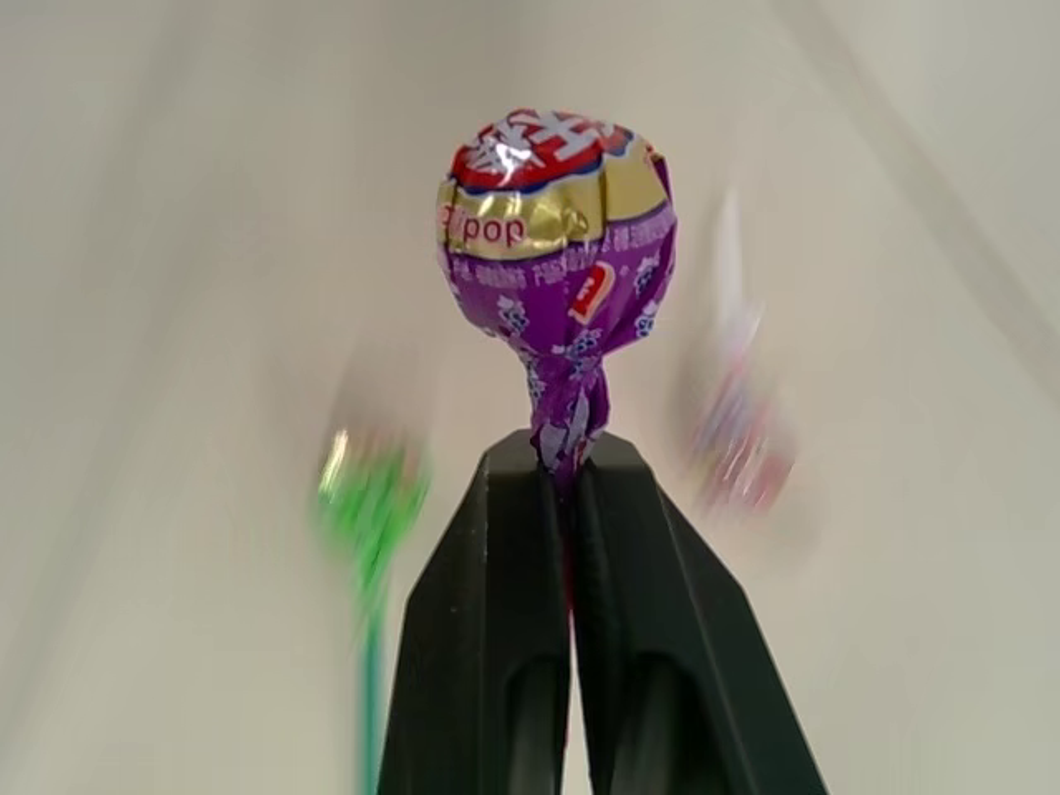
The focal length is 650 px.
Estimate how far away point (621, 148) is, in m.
0.075
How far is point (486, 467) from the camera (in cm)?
8.1
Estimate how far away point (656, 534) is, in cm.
7.1
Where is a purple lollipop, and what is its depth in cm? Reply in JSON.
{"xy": [557, 234], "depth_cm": 7.1}
